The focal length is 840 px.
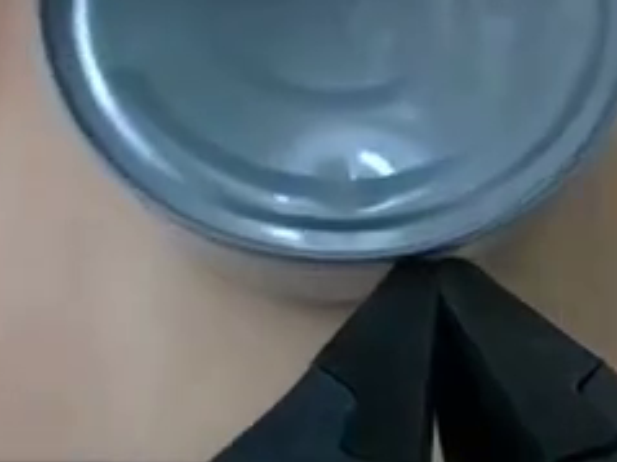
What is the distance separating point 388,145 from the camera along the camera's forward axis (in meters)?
0.12

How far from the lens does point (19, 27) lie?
0.15 meters

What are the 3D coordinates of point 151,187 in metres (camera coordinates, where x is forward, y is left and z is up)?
(0.115, 0.021, 0.006)

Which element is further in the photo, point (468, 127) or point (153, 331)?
point (153, 331)

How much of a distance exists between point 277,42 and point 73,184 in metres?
0.04

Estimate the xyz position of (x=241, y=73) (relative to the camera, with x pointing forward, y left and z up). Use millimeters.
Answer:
(121, 10, 23)

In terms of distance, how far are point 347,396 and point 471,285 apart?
0.03 metres

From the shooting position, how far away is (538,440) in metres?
0.06

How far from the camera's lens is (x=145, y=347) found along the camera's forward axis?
135 mm

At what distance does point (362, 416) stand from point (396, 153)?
56 mm

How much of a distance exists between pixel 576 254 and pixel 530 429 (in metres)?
0.08

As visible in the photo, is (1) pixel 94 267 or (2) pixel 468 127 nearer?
(2) pixel 468 127

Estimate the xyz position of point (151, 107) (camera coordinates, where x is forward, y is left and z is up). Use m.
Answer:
(0.120, 0.022, 0.018)

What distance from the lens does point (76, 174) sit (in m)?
0.14

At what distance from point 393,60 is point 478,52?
1.2 cm

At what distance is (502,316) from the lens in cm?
8.6

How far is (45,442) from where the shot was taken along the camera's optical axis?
0.13 m

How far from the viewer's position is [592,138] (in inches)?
4.34

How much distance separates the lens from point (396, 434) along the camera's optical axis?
0.06 m

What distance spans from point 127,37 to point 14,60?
0.131ft
